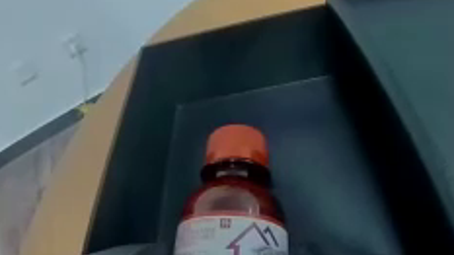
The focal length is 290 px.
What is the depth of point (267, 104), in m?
0.20
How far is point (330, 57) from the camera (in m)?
0.19
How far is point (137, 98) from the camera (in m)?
0.16
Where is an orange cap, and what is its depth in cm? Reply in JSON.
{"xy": [232, 139], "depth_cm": 10.7}
